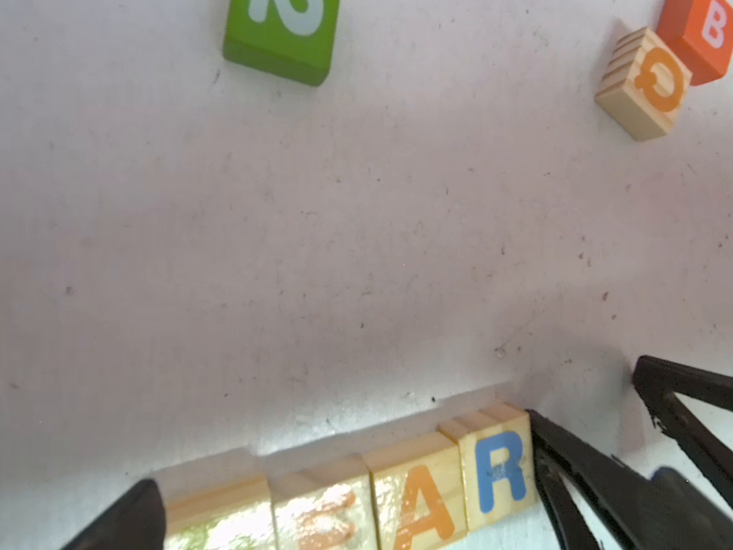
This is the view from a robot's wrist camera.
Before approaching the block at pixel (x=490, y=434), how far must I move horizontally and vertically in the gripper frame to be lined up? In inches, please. right 1.4 inches and down 1.3 inches
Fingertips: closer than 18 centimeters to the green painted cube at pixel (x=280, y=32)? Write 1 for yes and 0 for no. 1
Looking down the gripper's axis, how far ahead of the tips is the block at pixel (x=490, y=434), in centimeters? 4.8 centimeters
